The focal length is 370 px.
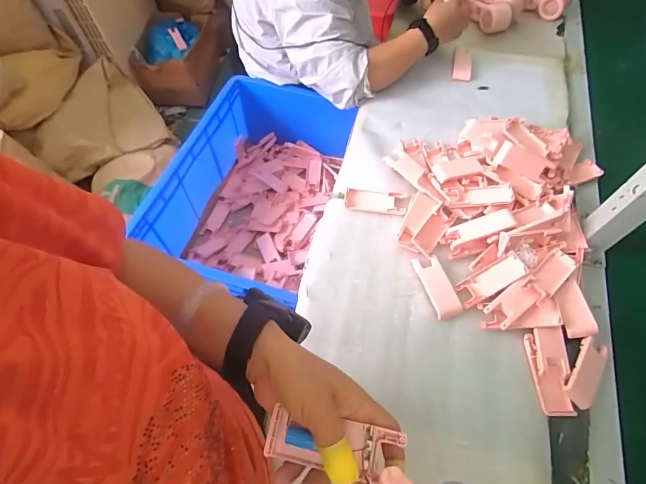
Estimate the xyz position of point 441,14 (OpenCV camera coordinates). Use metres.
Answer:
(0.242, -0.463, 0.763)

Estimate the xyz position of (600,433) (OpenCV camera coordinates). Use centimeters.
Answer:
(35.5, 24.5, 47.9)

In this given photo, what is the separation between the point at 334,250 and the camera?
2.005ft

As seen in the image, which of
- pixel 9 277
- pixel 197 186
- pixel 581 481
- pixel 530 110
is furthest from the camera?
pixel 197 186

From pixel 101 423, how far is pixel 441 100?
793mm

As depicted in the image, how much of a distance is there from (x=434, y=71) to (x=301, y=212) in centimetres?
44.4

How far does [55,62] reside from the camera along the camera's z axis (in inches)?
51.31

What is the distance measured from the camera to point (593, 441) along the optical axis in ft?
1.56

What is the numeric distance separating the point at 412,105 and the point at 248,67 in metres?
0.43

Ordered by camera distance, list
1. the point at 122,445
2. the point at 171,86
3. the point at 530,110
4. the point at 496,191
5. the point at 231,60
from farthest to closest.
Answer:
the point at 231,60 > the point at 171,86 > the point at 530,110 > the point at 496,191 > the point at 122,445

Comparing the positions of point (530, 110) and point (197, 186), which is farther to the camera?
point (197, 186)

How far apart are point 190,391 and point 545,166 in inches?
25.68

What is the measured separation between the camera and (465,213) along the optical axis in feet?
2.04

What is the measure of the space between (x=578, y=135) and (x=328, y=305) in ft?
1.97

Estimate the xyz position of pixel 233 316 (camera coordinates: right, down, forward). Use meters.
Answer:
(-0.080, 0.066, 0.333)

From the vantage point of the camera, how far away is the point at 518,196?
618 mm

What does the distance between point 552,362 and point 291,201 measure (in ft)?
2.19

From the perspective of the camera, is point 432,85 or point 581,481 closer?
point 581,481

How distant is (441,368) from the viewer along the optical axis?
523 millimetres

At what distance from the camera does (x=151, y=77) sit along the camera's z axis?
1603 mm

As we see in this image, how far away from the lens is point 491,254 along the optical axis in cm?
57.9

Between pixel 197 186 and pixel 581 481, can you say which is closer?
pixel 581 481

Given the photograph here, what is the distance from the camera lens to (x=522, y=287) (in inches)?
21.05
